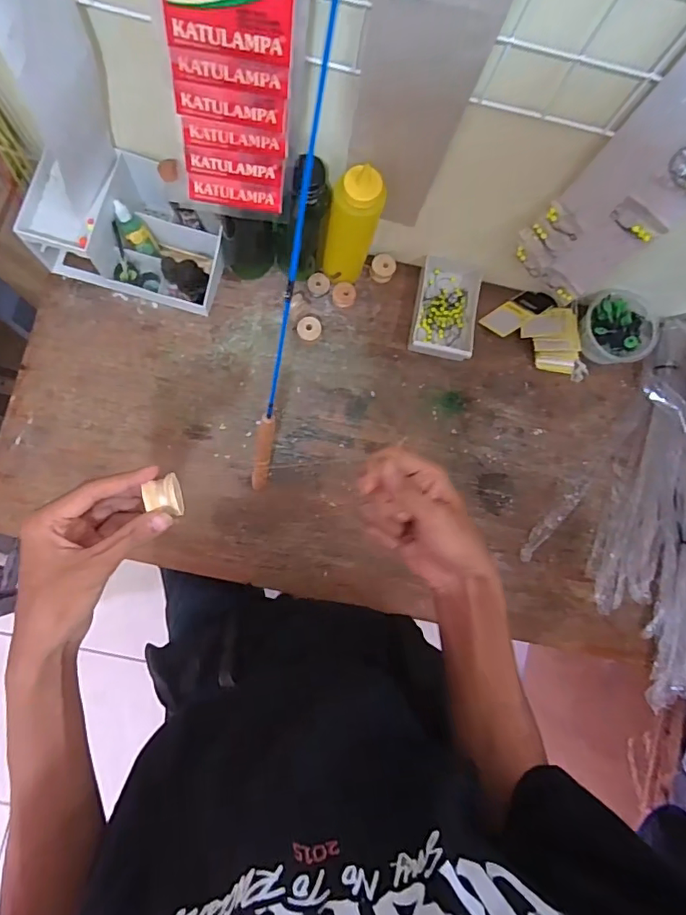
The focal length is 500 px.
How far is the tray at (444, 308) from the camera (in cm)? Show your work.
Opposite edges: (456, 261), (438, 357)
Real size ~ 13.9 cm
Apparent size = sqrt((456 - 438)**2 + (357 - 261)**2) = 98 px
Distance from the camera = focal length * real size / apparent size = 500 * 13.9 / 98 = 70.9 cm
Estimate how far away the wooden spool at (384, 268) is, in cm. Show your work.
Opposite edges: (383, 253), (383, 283)
Real size ~ 4.3 cm
Apparent size = 283 - 253 = 30 px
Distance from the camera = focal length * real size / apparent size = 500 * 4.3 / 30 = 71.7 cm
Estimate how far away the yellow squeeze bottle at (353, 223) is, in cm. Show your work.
Opposite edges: (365, 163), (342, 282)
Real size ~ 15.2 cm
Apparent size = sqrt((365 - 342)**2 + (282 - 163)**2) = 121 px
Distance from the camera = focal length * real size / apparent size = 500 * 15.2 / 121 = 62.8 cm
